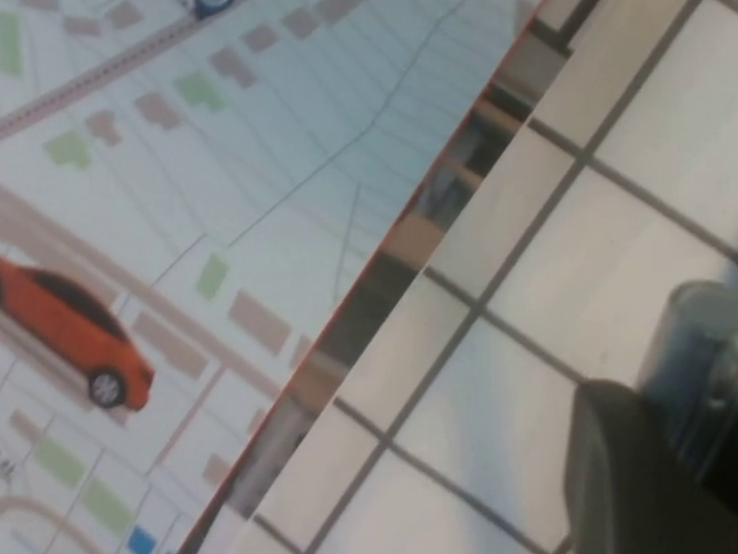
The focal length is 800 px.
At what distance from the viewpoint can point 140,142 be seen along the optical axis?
0.593 feet

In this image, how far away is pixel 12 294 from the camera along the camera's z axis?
0.640 ft

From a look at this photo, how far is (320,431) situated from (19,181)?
3.71 inches

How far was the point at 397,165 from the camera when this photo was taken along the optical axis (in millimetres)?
166

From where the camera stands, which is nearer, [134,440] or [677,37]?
[677,37]

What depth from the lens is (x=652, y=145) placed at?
172mm

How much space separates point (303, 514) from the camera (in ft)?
0.672

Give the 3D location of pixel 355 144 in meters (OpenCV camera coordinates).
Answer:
(-0.003, -0.028, 0.168)

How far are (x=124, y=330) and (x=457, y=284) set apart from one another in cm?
7.9

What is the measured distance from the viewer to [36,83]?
0.186m

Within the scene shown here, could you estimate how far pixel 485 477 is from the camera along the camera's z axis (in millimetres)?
191

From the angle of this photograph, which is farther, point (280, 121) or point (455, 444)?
point (455, 444)

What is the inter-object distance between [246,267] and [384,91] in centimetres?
4.9

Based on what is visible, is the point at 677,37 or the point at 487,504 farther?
the point at 487,504

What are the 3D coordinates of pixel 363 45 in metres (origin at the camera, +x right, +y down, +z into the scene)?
(-0.001, -0.047, 0.165)

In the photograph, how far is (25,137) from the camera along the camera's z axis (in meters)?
0.188

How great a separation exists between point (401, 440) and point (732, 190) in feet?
0.303

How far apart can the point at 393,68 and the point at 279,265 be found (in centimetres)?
4.8

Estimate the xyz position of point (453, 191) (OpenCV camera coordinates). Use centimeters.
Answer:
(1.9, -1.9, 18.3)

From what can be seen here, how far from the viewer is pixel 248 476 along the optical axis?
20.6cm

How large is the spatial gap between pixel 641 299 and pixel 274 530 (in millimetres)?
108
